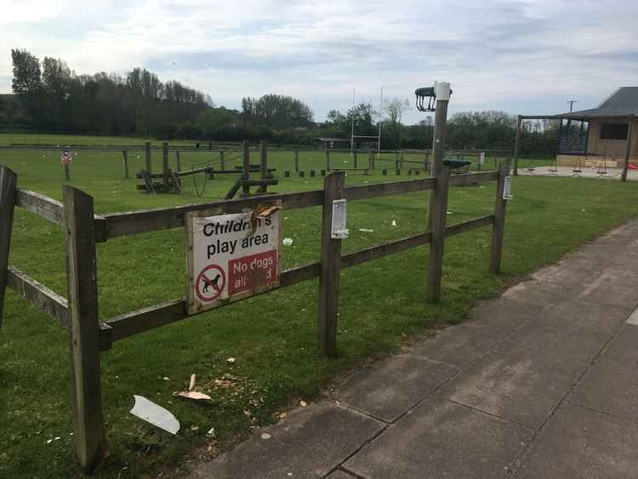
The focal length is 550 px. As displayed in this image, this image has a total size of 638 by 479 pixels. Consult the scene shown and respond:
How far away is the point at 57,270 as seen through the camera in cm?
656

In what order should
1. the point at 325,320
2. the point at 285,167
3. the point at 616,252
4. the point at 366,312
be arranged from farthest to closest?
the point at 285,167 > the point at 616,252 > the point at 366,312 > the point at 325,320

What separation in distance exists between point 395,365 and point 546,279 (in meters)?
3.61

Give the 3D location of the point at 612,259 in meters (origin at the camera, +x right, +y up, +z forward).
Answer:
(4.43, -0.30, 8.27)

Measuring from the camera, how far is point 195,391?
3572mm

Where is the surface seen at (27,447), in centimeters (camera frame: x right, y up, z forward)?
(-154, -110, 289)

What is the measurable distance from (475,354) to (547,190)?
16.7 metres

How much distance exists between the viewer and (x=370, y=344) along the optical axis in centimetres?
452

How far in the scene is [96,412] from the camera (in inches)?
108

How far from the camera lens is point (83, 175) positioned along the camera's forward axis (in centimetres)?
2358

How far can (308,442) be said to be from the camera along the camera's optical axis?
305 cm

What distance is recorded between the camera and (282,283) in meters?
3.75

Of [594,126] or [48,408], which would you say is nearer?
[48,408]

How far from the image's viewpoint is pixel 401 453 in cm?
297

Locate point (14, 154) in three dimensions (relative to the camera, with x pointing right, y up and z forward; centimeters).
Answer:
(-1887, 528, 3394)

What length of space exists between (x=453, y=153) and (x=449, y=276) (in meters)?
25.7

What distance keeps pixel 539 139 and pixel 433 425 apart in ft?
196

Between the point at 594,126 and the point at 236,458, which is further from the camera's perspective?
the point at 594,126

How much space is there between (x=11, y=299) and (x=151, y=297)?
132 cm

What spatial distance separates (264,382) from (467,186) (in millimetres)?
16432

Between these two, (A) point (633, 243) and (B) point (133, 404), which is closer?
(B) point (133, 404)

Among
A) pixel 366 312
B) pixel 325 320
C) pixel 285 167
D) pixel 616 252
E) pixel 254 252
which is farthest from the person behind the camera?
pixel 285 167

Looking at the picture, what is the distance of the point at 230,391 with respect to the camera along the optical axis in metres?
3.61
